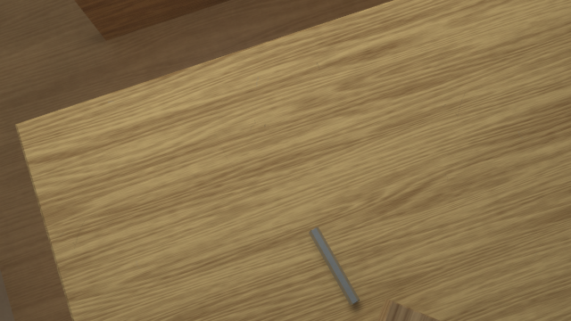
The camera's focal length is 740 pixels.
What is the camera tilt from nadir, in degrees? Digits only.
8

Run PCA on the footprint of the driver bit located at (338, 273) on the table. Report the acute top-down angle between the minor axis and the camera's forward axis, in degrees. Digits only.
60

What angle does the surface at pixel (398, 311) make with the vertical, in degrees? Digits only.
90

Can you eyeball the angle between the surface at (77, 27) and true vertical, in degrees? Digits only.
90

